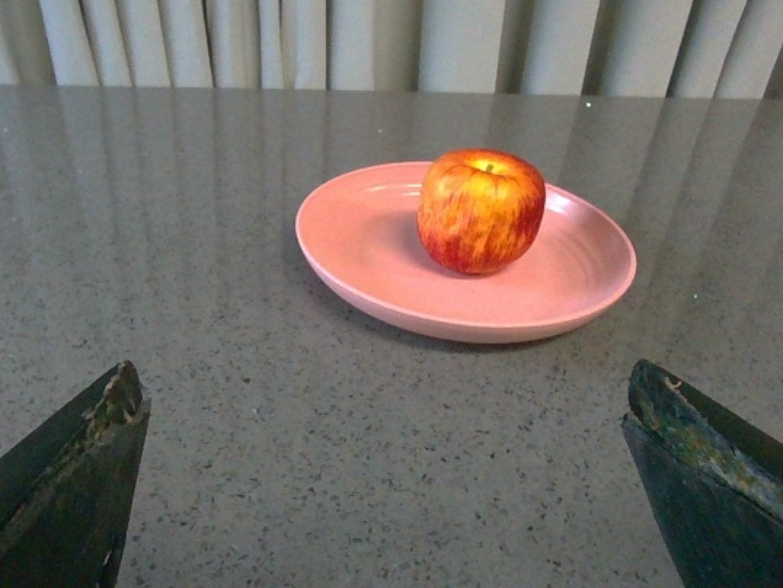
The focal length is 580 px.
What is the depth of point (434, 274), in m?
0.340
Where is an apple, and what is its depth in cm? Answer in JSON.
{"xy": [483, 195], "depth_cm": 29.9}
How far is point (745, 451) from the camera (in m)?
0.075
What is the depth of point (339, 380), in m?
0.267
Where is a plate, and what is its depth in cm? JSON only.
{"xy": [357, 223], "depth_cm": 38.4}
